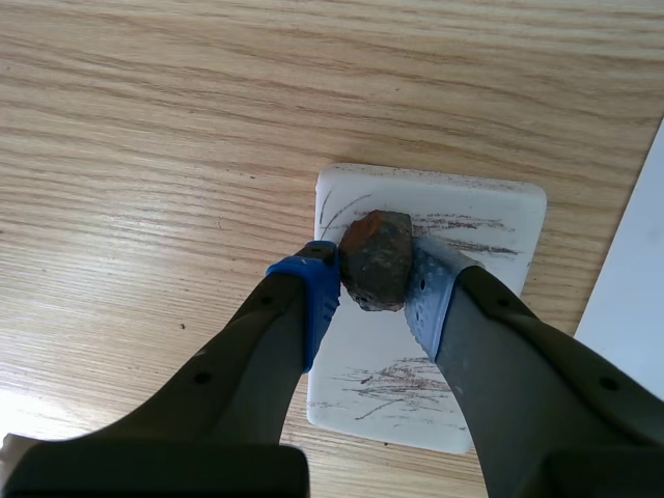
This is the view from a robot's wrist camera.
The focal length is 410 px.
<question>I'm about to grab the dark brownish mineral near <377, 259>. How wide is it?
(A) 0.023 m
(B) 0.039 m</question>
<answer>(A)</answer>
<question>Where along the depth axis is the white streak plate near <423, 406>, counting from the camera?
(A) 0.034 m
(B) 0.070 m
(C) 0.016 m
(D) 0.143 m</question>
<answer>(D)</answer>
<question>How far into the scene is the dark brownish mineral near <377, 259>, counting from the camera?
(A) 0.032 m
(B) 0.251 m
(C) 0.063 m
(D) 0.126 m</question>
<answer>(D)</answer>
